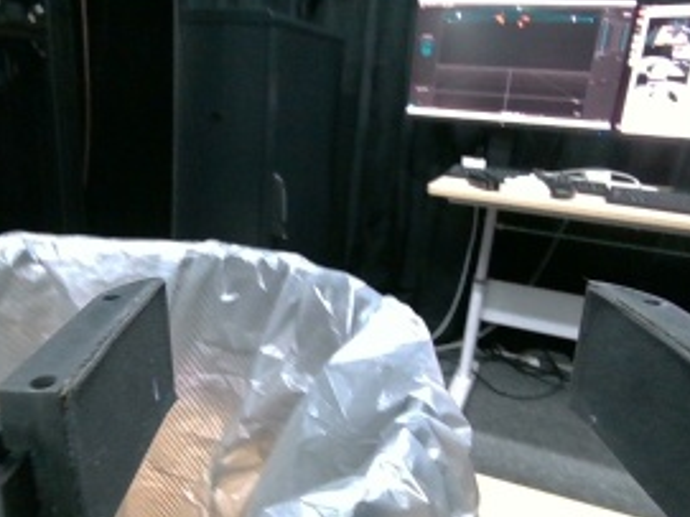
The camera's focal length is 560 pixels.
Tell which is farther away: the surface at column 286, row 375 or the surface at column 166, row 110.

the surface at column 166, row 110

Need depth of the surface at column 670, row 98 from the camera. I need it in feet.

around 5.0 feet

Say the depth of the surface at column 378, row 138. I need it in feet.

around 6.9 feet

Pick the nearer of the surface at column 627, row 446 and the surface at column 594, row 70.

the surface at column 627, row 446

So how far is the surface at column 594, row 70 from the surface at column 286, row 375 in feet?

around 5.3 feet

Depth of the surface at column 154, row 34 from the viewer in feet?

around 4.4 feet

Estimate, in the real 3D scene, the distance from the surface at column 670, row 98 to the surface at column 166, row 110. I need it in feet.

around 4.4 feet

